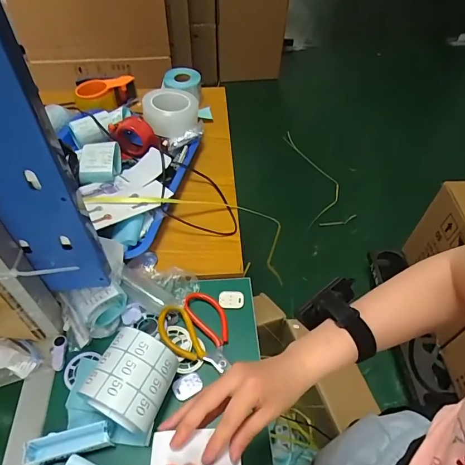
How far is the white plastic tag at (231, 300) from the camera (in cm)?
62.6
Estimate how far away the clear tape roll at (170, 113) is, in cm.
83.1
